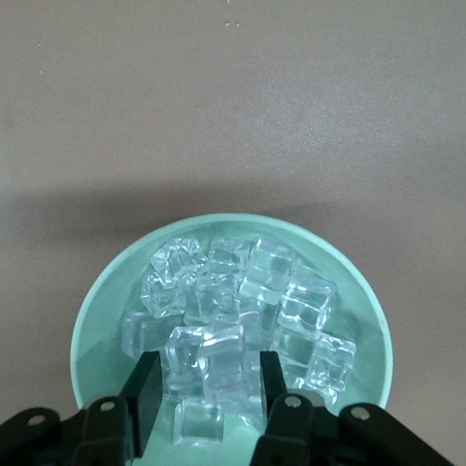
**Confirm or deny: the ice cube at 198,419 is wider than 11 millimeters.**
Yes.

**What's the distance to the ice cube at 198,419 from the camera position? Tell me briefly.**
Around 190 millimeters.

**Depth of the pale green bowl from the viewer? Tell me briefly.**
174 millimeters, roughly.

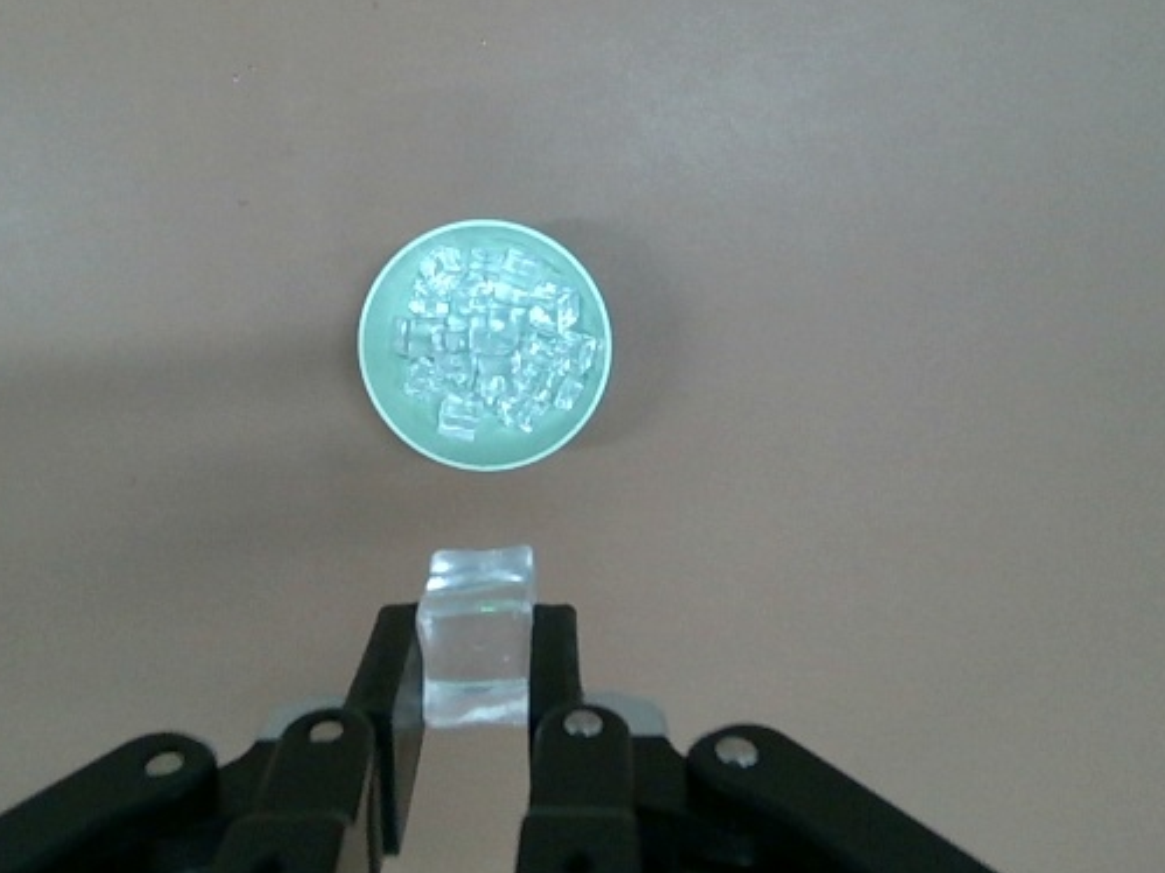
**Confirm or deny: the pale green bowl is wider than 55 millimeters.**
Yes.

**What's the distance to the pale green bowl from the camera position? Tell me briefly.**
Around 505 millimeters.

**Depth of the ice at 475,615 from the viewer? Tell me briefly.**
145 millimeters, roughly.

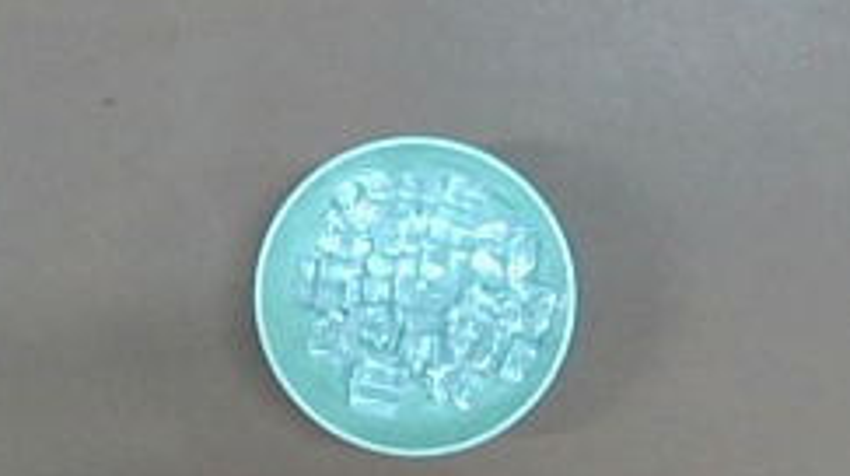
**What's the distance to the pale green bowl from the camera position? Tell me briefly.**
Around 590 millimeters.

